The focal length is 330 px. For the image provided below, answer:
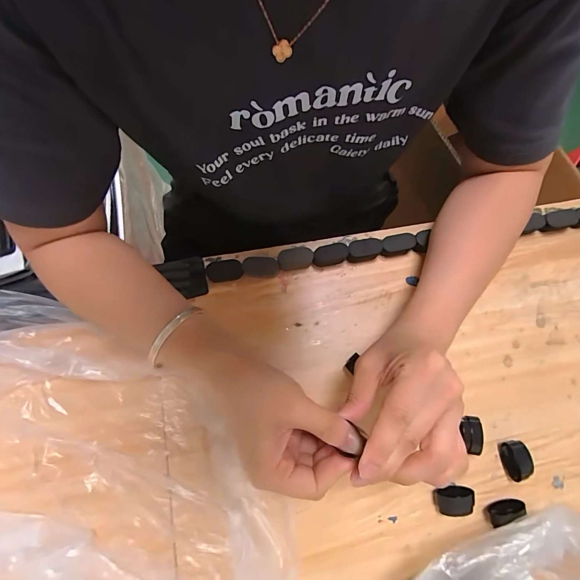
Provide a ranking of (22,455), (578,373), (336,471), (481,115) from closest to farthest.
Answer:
1. (336,471)
2. (481,115)
3. (22,455)
4. (578,373)

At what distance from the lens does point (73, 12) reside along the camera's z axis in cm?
16.3

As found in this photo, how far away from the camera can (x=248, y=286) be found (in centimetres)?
35.7

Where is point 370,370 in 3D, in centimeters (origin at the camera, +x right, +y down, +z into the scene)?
(5.9, 6.0, 24.6)

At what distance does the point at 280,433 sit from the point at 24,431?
26.4 centimetres

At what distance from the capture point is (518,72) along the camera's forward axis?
241 mm

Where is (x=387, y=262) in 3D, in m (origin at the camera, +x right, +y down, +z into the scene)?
(0.109, -0.031, 0.371)

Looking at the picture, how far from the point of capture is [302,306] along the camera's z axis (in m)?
0.35

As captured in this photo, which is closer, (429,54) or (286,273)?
(429,54)

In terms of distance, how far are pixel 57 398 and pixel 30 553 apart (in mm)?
126

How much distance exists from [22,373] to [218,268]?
0.694 feet

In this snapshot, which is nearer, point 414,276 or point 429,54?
point 429,54

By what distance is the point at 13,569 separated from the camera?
0.28m

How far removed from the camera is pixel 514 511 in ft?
0.99

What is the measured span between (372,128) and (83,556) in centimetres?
43.3

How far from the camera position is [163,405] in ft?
1.05

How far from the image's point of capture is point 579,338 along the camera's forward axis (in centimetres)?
35.6

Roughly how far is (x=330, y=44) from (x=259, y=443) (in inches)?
9.90

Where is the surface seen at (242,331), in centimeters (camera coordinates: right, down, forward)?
(-4.9, 4.3, 34.4)

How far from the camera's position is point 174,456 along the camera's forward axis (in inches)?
12.23

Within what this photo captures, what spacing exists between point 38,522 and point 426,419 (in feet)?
1.10

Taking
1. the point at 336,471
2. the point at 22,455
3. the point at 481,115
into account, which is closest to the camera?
the point at 336,471

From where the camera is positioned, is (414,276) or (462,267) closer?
(462,267)
